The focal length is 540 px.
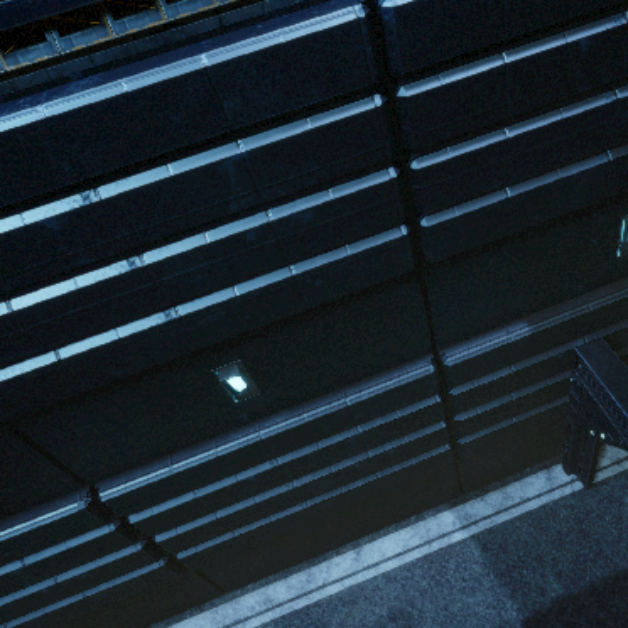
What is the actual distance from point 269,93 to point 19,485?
719cm

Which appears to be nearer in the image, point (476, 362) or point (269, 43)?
point (269, 43)

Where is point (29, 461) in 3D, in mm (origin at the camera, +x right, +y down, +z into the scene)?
(-4057, 2052, 8661)

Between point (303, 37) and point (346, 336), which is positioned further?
point (346, 336)

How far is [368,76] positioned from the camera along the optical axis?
205 inches

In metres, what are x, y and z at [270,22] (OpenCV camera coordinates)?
(-0.41, -2.82, 4.97)

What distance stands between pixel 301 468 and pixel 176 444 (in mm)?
2344

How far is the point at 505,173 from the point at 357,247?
2.11 m

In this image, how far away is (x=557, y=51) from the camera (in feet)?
17.7

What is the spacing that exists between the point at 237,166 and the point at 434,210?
2.68 metres

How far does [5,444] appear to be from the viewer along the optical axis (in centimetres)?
828

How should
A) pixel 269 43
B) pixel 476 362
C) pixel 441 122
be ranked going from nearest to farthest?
1. pixel 269 43
2. pixel 441 122
3. pixel 476 362

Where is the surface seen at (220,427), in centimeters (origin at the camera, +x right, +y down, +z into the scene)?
(-145, 176, 920)

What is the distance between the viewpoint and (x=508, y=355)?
938cm

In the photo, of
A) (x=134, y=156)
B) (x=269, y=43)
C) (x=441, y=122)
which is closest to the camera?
(x=269, y=43)

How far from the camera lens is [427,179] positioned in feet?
20.6

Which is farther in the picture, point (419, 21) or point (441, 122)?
point (441, 122)

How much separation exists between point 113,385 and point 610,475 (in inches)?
447

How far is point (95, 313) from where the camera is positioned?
6.66m

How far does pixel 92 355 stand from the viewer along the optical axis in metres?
7.13

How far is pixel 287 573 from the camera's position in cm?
1377

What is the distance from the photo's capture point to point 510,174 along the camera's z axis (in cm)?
650

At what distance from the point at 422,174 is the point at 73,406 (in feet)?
18.7
